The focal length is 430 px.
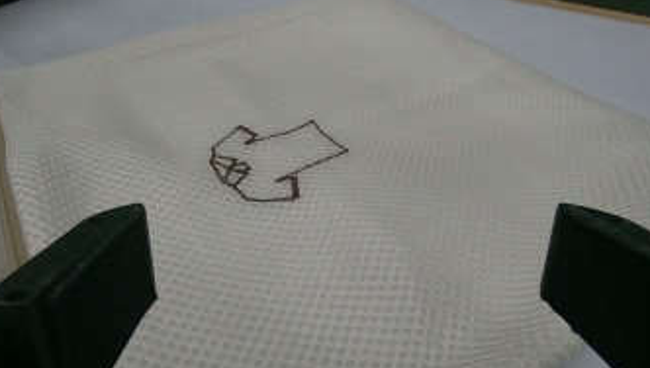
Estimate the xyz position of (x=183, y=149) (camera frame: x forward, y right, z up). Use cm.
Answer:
(21.0, -7.1, 1.7)

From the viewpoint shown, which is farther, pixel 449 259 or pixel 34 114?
pixel 34 114

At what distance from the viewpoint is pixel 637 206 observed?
18.8cm

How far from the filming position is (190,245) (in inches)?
6.55

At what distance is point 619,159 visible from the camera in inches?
8.40

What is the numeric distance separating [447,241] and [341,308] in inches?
2.15

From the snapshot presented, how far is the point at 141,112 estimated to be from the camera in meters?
0.233

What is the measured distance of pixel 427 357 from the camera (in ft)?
0.454

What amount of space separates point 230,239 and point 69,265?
4.13 inches

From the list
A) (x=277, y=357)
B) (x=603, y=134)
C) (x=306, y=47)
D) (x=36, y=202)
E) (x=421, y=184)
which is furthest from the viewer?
(x=306, y=47)

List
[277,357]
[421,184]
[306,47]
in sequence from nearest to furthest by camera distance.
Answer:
[277,357] < [421,184] < [306,47]

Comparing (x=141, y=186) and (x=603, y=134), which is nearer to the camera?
(x=141, y=186)

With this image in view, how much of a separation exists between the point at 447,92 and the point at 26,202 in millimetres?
223

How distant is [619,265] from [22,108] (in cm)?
26.5

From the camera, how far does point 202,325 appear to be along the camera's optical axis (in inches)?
5.60

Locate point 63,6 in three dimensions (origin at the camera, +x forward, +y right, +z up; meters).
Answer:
(0.343, -0.213, 0.144)

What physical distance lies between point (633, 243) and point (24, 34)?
1.242 feet

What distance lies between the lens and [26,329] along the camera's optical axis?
56mm

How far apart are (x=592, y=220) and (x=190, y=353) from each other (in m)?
0.118

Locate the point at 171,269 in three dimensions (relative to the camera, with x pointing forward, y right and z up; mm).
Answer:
(157, -58, -32)

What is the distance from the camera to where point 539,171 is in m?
0.210

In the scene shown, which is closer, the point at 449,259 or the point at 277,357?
the point at 277,357

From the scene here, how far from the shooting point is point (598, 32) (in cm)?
34.7
